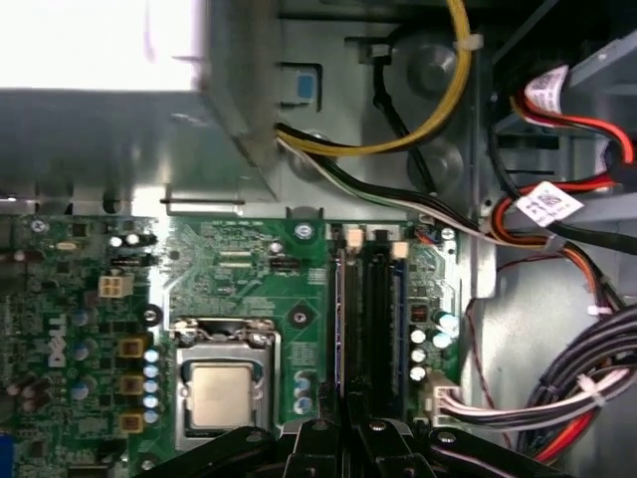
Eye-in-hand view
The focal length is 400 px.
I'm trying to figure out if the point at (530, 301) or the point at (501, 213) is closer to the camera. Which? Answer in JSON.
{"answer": "point at (501, 213)"}

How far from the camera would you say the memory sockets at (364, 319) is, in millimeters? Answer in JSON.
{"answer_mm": 190}

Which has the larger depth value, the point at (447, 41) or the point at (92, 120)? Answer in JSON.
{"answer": "point at (447, 41)"}

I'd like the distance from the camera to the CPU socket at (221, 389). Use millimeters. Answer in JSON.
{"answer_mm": 194}

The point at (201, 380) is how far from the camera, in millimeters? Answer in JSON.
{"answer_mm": 194}

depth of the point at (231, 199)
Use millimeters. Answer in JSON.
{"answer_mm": 204}

